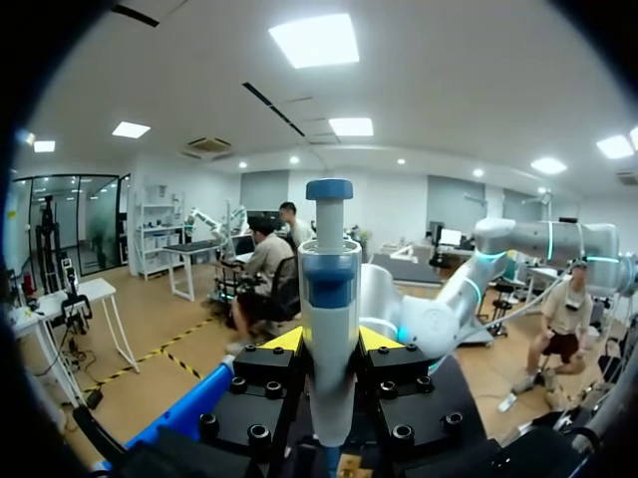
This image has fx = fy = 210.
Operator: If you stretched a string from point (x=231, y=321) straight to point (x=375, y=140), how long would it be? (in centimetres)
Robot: 354.3 cm
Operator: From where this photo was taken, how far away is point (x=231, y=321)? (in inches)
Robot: 84.5 in
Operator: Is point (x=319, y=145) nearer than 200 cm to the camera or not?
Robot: No
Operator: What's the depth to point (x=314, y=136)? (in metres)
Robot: 3.311 m
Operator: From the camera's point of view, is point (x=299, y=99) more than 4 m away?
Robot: No
